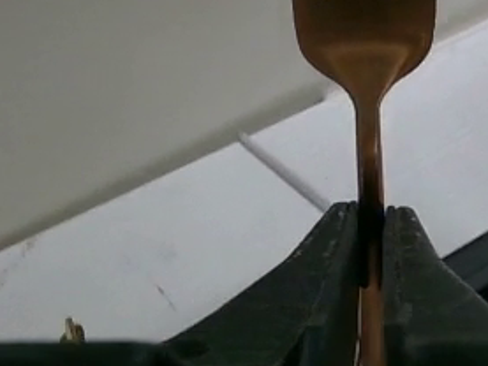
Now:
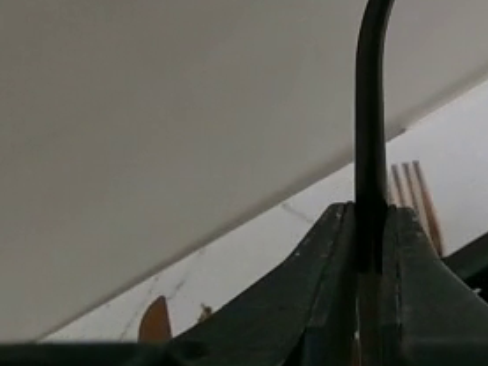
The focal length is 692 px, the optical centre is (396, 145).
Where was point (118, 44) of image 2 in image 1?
out of view
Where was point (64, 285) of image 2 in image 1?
out of view
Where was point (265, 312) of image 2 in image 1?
on the gripper
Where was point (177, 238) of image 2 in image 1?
out of view
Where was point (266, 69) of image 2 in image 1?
out of view
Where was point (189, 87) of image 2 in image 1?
out of view
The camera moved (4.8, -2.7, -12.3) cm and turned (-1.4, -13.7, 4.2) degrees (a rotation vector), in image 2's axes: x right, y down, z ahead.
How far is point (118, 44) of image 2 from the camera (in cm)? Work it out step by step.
Match in image 1: out of view, so can't triangulate
Depth ≈ 36.1 cm
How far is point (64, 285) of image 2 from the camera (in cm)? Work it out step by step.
Match in image 1: out of view, so can't triangulate
Depth ≈ 47.8 cm
